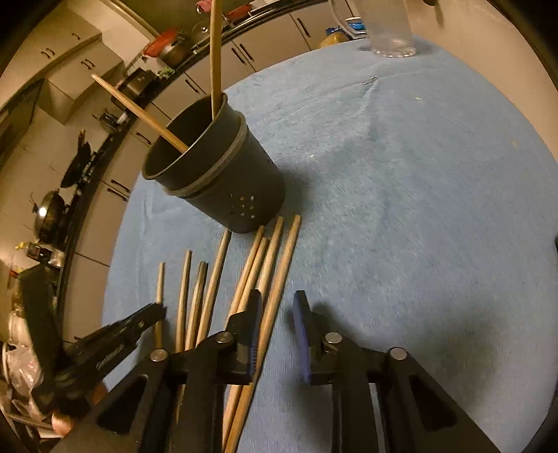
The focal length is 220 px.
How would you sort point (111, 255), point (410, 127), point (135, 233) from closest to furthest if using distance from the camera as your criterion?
1. point (410, 127)
2. point (135, 233)
3. point (111, 255)

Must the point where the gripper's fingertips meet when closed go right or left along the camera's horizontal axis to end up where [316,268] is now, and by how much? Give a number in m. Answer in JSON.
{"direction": "right", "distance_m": 0.028}

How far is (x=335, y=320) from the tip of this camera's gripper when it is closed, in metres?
0.042

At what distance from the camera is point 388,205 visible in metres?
0.140

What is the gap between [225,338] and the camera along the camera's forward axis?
0.083 metres

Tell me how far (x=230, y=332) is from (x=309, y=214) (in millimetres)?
111

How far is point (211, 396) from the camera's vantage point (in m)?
0.053

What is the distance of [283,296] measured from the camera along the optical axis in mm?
154

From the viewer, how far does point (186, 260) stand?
0.215 meters

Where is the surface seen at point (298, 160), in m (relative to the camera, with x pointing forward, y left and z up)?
(0.198, -0.023, 0.079)

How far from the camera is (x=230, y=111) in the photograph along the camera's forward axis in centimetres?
11.7

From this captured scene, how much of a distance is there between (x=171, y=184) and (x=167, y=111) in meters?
1.575

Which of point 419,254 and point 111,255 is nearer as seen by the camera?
point 419,254

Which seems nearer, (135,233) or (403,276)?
(403,276)

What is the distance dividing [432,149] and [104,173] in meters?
1.238

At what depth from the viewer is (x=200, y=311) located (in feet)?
0.613

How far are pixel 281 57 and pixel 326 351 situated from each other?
1411mm

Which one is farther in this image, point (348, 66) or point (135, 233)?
point (135, 233)

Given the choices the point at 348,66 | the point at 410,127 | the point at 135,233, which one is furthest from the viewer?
the point at 135,233

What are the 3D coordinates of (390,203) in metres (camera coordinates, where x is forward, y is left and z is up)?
(0.140, -0.085, 0.028)

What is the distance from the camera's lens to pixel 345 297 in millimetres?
133

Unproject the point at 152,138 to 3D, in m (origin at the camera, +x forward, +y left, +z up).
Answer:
(1.116, 0.795, 0.665)

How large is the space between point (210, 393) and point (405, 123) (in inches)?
9.48

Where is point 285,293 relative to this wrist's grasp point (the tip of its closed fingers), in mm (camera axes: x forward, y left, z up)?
(25, -6, -2)

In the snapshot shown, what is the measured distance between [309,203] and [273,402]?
0.521 feet

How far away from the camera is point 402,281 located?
0.118m

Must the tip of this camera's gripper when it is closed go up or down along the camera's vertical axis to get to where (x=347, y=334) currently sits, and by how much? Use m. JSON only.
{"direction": "down", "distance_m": 0.024}
